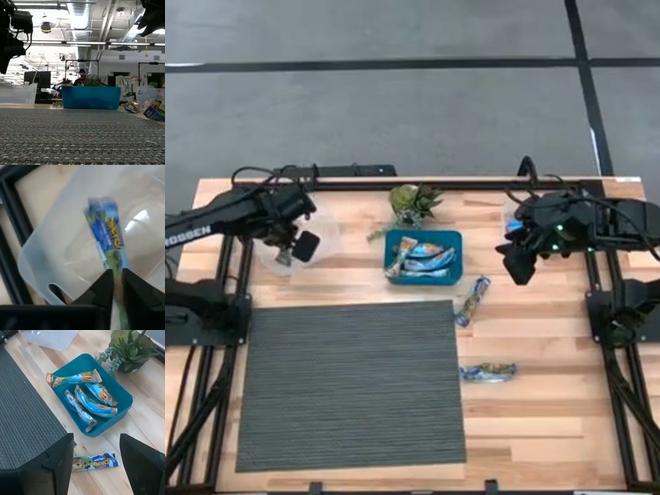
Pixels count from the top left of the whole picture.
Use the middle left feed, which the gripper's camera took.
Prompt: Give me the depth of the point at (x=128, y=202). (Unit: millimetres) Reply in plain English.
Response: The camera sees the point at (x=128, y=202) at a depth of 213 mm.

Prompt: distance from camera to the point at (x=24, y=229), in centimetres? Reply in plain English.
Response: The point at (x=24, y=229) is at a depth of 25.2 cm.

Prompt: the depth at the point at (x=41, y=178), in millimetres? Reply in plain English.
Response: The point at (x=41, y=178) sits 258 mm from the camera.

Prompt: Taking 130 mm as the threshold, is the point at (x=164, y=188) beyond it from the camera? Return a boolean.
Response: True

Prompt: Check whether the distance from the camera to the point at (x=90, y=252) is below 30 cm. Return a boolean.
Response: True

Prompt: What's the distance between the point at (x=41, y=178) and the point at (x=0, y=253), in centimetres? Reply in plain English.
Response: The point at (x=41, y=178) and the point at (x=0, y=253) are 13.6 cm apart.

